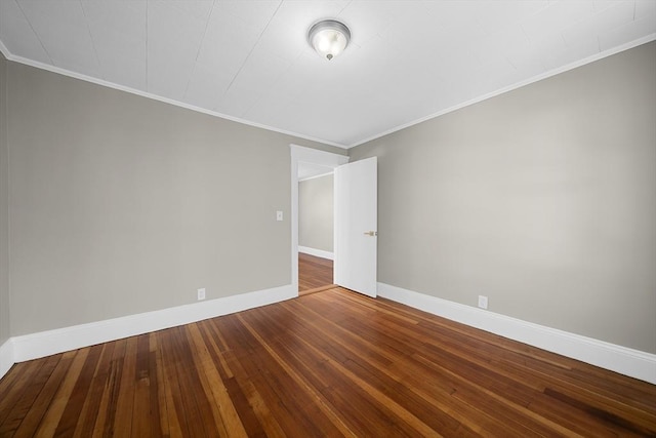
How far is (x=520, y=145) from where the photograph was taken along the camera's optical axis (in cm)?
226

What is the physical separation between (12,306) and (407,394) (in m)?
3.16

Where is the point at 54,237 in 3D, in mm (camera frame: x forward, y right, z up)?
(1991, -2387, -161)

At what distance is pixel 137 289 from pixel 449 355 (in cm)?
309

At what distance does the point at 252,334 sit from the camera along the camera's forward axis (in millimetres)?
2373

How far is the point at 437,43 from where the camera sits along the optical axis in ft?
5.61

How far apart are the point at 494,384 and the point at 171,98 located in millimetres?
3981

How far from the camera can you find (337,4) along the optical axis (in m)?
1.40

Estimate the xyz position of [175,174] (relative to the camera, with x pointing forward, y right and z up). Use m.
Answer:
(2.56, -1.71, 0.50)

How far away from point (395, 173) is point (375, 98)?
119cm

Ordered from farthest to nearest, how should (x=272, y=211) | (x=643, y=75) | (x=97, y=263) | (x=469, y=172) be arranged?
1. (x=272, y=211)
2. (x=469, y=172)
3. (x=97, y=263)
4. (x=643, y=75)

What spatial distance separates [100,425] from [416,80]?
3.44 m

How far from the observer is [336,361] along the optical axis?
1.93 metres

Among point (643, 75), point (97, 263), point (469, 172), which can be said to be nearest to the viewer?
point (643, 75)

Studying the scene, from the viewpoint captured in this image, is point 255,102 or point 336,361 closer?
point 336,361

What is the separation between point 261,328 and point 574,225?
3.13 m

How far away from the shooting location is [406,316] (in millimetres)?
2818

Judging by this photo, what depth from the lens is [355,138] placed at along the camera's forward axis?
3.81 meters

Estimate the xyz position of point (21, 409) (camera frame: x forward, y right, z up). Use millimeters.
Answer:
(1424, -1918, -1191)

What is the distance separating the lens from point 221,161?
9.40 ft

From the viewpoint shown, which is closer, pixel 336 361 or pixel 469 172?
pixel 336 361

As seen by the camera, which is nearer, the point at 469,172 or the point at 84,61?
the point at 84,61

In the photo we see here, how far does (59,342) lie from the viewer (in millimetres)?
1996
